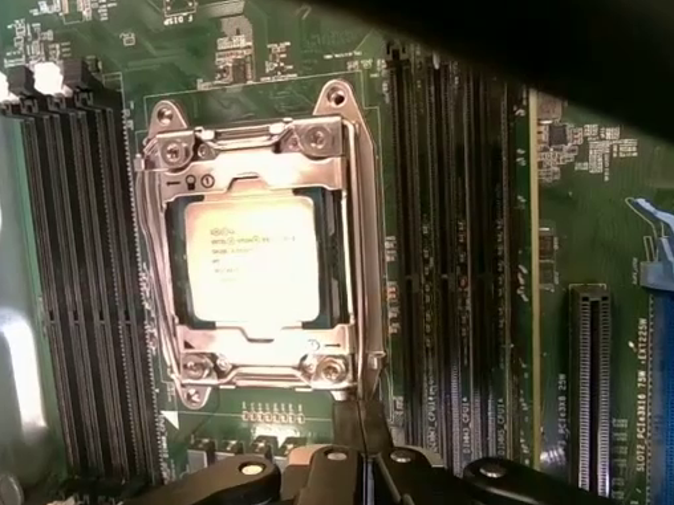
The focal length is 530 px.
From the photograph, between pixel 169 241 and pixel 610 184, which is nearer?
pixel 610 184

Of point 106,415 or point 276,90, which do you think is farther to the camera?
point 106,415

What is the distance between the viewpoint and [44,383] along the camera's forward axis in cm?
18.8

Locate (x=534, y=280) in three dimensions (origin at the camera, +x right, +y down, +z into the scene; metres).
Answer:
(0.054, 0.008, 0.146)

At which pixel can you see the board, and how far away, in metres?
(583, 200), 0.144 metres

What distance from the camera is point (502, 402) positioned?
0.155 meters

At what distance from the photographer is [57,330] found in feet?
0.597

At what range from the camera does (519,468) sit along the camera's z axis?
10.9 cm

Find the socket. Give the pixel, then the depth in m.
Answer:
[252, 275], 0.159 m

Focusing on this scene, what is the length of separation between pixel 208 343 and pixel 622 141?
133 millimetres

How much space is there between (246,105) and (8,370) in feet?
0.419

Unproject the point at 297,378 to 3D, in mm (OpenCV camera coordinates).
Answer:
(-12, 40, 165)

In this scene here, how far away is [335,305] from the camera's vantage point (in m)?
0.157

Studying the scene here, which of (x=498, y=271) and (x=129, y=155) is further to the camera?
(x=129, y=155)

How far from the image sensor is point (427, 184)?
0.150 m

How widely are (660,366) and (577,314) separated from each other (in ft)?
0.086

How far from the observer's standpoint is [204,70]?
0.161 m

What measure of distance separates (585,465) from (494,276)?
0.061 metres

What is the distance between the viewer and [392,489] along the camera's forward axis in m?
0.099
